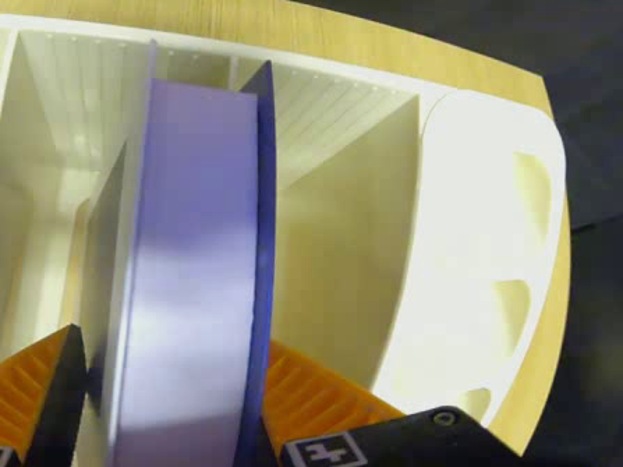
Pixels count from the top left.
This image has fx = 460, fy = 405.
distance point (162,121) to point (34,453) (cm) = 10
distance point (434,41) to point (59,285) (cm) = 43
distance point (91,105) to point (421,241) (cm) = 15
depth to point (162,121) (cm) = 10
estimated depth of point (91,105) (cm) = 16
